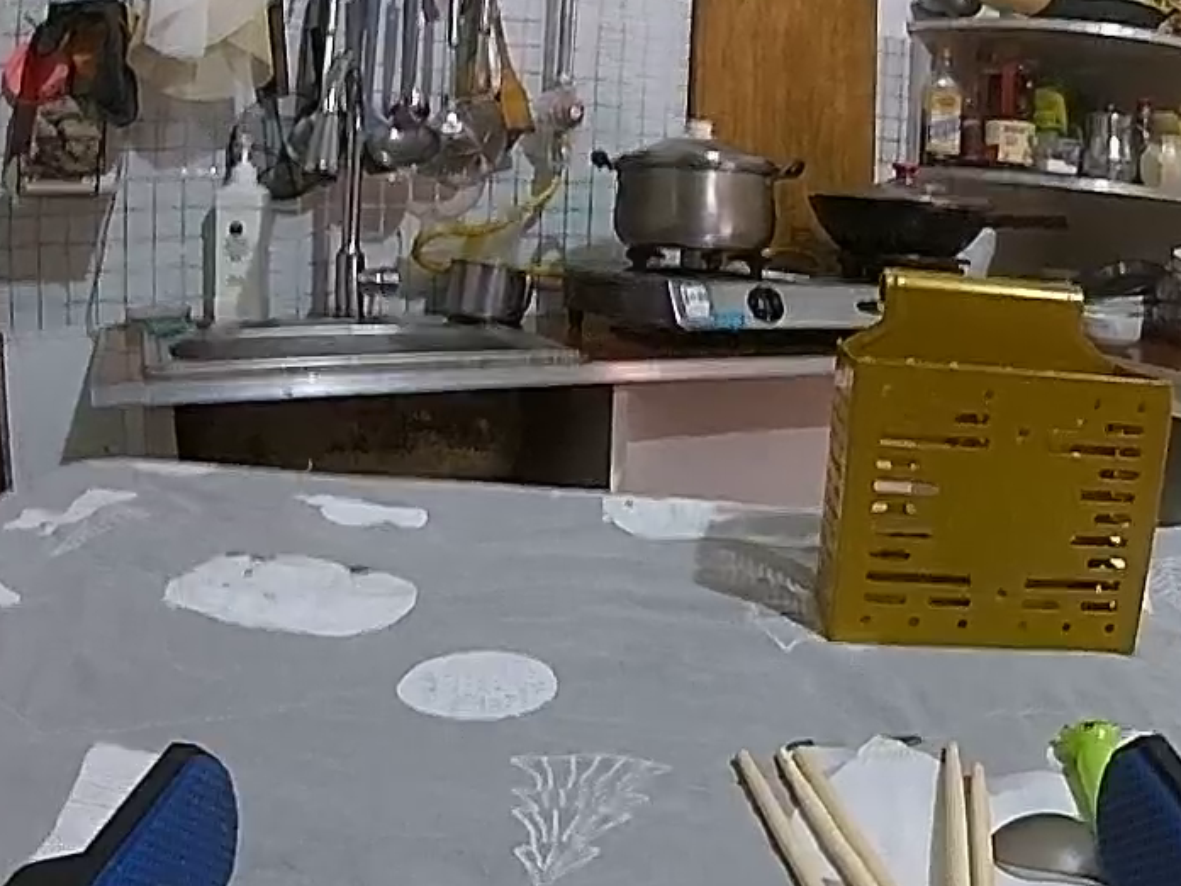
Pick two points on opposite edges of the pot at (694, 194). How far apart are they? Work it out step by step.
Real size ~ 18.0 cm
Edge pixels: (696, 251), (698, 131)
Size in the image = sqrt((698 - 696)**2 + (251 - 131)**2) = 120 px
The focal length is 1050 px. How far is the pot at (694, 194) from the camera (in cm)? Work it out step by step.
Distance from the camera = focal length * real size / size in the image = 1050 * 18.0 / 120 = 157.5 cm
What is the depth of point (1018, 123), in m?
2.00
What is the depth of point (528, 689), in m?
0.40
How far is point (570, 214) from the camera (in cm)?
178.4
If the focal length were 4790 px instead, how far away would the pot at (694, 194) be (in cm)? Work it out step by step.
Distance from the camera = focal length * real size / size in the image = 4790 * 18.0 / 120 = 718.5 cm
